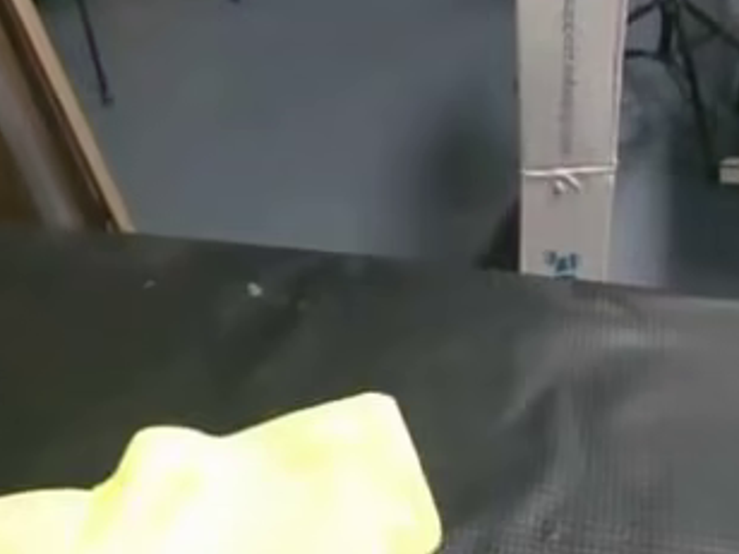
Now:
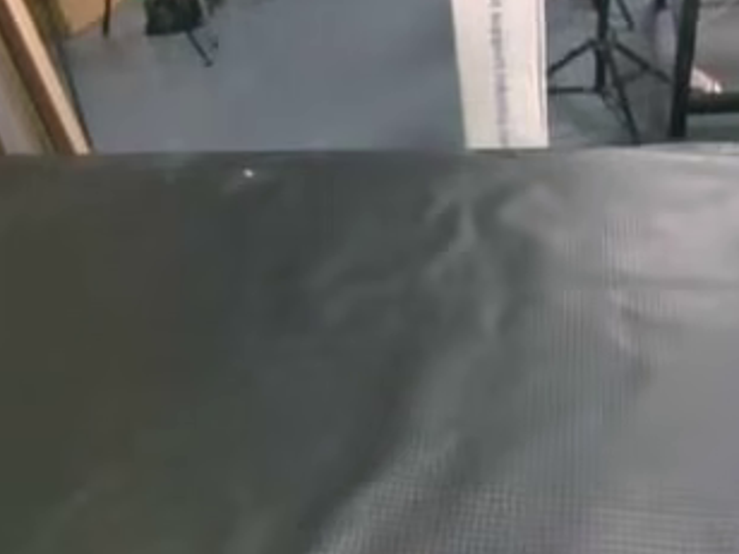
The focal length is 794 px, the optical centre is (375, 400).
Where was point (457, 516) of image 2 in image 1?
out of view
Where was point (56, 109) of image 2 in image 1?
[51, 82]
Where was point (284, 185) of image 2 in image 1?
[300, 322]
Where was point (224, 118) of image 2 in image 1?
[250, 64]
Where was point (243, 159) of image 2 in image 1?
[247, 262]
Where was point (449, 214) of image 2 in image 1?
[540, 413]
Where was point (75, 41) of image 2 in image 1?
out of view
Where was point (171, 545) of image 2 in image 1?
out of view
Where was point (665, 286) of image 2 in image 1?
out of view
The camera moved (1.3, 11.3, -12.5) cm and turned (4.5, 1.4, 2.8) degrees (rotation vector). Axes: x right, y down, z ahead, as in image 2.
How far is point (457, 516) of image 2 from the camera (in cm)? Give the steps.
In image 1: out of view, so can't triangulate
Depth by eye ≈ 25.4 cm
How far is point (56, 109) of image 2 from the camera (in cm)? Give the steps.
In image 1: (51, 82)
Lens distortion: small
Corrected for the turn = (51, 82) rotated by (-4.5, -1.4, -2.8) degrees = (24, 166)
Shift in y = 166 - 109 = 57 px
Pixels from centre = 166 - 400 = -234 px
Depth = (focal length × move down - pixels from centre × move ahead) / shift = (794 × 11.3 - (-234) × (-12.5)) / 57 = (8972.2 - 2925) / 57 = 6047.2 / 57 = 106.1 cm
